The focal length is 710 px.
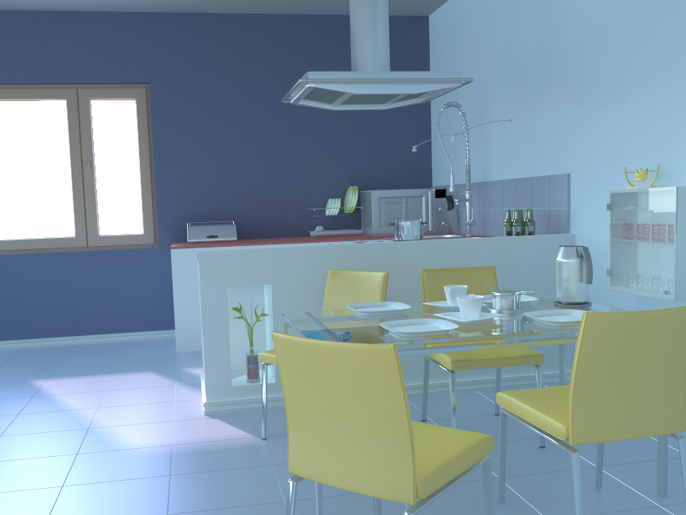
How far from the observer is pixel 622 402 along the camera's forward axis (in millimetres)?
1919

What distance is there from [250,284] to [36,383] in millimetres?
1677

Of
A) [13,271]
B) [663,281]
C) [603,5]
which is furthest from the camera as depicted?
[13,271]

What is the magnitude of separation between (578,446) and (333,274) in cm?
127

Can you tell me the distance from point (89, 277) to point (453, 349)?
3936 millimetres

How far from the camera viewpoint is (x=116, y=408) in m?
3.56

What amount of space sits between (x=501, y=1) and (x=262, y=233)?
95.9 inches

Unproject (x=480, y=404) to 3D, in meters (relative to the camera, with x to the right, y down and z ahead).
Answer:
(0.67, 0.72, 3.46)

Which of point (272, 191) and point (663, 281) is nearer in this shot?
point (663, 281)

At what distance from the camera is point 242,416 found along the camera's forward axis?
3366 mm

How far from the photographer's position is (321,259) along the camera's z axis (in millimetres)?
3498

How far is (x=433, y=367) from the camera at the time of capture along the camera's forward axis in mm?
3663

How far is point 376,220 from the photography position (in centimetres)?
543

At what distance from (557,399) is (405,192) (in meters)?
3.42

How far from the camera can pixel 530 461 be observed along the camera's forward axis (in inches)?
106

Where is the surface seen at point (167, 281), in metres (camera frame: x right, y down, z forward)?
(-1.38, 0.19, 5.49)

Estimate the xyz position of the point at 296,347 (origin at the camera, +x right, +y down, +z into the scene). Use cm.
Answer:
(-11, 21, 163)

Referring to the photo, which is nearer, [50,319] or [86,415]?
[86,415]

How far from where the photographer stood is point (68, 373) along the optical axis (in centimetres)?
438

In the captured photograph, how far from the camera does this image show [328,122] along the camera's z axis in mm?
5681

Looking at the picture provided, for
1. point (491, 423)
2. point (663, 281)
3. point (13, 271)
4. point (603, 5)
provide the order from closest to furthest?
point (663, 281) < point (491, 423) < point (603, 5) < point (13, 271)

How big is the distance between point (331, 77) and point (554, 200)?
4.69ft
